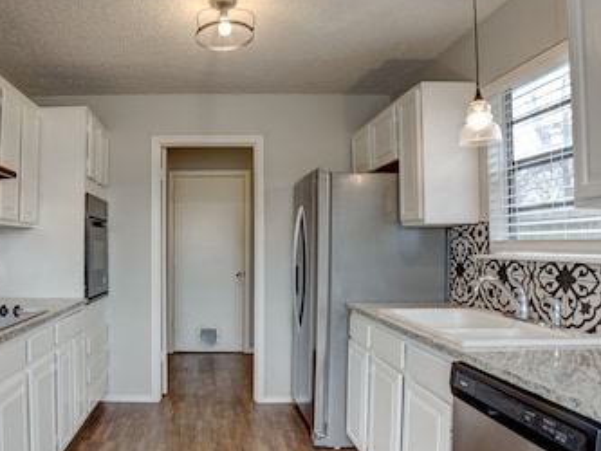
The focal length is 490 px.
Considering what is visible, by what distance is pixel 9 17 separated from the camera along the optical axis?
2.39m

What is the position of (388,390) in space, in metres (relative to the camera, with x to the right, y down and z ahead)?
(0.40, 0.79, 2.40)

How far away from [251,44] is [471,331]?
2.00 m

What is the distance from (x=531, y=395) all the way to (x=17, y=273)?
9.53 ft

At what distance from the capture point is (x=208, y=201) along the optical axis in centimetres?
563

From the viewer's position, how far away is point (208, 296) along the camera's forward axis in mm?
5590

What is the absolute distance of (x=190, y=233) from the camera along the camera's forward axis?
5.57 m

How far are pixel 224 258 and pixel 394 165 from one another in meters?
2.75

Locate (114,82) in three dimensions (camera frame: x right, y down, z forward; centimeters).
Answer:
(-139, -106, 345)

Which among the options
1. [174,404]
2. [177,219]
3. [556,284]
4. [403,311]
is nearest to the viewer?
[556,284]

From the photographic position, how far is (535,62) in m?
2.49

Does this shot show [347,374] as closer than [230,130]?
Yes

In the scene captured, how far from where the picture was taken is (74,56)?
2944mm

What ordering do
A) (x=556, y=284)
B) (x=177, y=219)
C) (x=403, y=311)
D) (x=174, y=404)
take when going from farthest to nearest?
(x=177, y=219) → (x=174, y=404) → (x=403, y=311) → (x=556, y=284)

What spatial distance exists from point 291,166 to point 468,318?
186cm

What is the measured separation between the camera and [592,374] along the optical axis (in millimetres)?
1521

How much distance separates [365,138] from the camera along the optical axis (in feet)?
12.0

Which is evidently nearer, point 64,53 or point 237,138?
point 64,53

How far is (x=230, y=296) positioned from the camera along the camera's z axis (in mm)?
5632

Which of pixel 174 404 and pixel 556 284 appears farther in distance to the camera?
pixel 174 404

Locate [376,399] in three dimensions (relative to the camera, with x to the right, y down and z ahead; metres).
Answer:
(0.36, 0.89, 2.56)

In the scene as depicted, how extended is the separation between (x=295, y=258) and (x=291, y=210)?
1.84 feet

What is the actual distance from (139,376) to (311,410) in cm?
141
